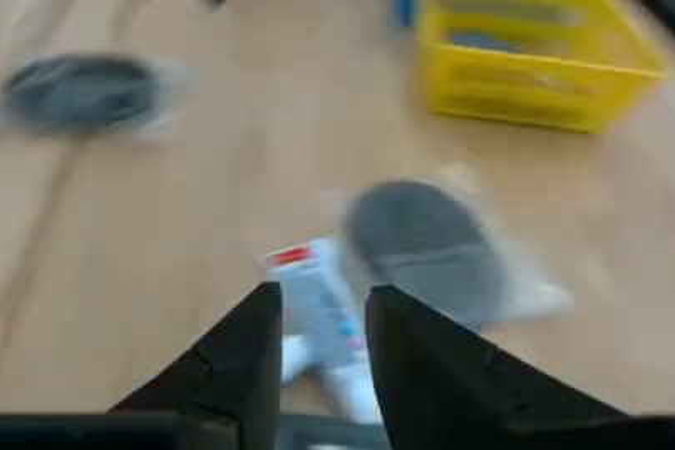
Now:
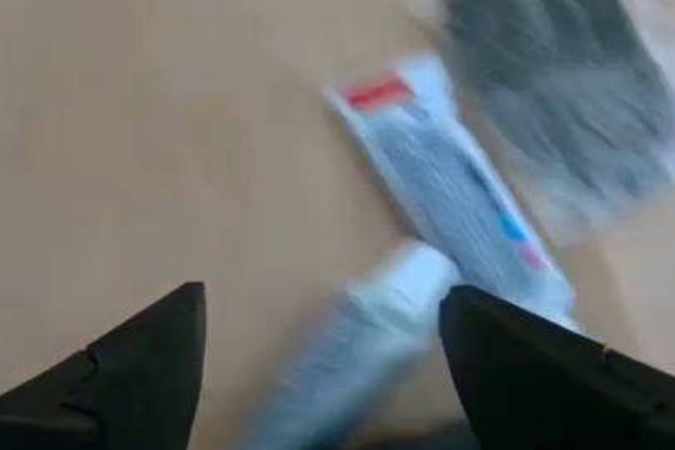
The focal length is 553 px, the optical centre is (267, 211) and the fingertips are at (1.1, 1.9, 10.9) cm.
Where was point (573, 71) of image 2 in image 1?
[432, 251]
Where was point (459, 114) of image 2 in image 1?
[341, 271]
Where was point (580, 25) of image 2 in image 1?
[440, 226]
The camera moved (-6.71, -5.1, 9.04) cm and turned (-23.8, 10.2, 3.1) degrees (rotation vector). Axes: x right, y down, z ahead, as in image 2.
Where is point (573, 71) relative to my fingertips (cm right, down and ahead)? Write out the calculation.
Same point in image 1: (432, 251)
Lens distortion: small
Without the rotation = (432, 251) rotated by (23.8, -10.2, -3.1) degrees = (330, 9)
Shift in x = 330 - 573 = -243 px
Pixels from centre = 330 - 267 = 63 px
Depth = (focal length * move right - pixels from centre * move ahead) / shift = (553 * (-6.71) - 63 * 9.04) / (-243) = (-3710.63 - 569.52) / (-243) = -4280.15 / (-243) = 17.6 cm
Right of the camera ~ 9.9 cm
Down from the camera ~ -4.5 cm
From the fingertips = (right, down, depth) - fingertips = (9.9, -4.5, 17.6) - (1.1, 1.9, 10.9) = (8.8, -6.4, 6.7) cm
Between the fingers? no
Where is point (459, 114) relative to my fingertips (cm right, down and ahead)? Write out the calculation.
Same point in image 1: (341, 271)
Lens distortion: small
Without the rotation = (341, 271) rotated by (23.8, -10.2, -3.1) degrees = (239, 34)
Shift in x = 239 - 459 = -220 px
Pixels from centre = 239 - 267 = -28 px
Depth = (focal length * move right - pixels from centre * move ahead) / shift = (553 * (-6.71) - (-28) * 9.04) / (-220) = (-3710.63 - (-253.12)) / (-220) = -3457.51 / (-220) = 15.7 cm
Right of the camera = (x - centre x) * depth / focal length = (459 - 267) * 15.7 / 553 = 5.5 cm
Down from the camera = (y - centre y) * depth / focal length = (114 - 211) * 15.7 / 553 = -2.8 cm
From the fingertips = (right, down, depth) - fingertips = (5.5, -2.8, 15.7) - (1.1, 1.9, 10.9) = (4.4, -4.7, 4.8) cm
Between the fingers? no
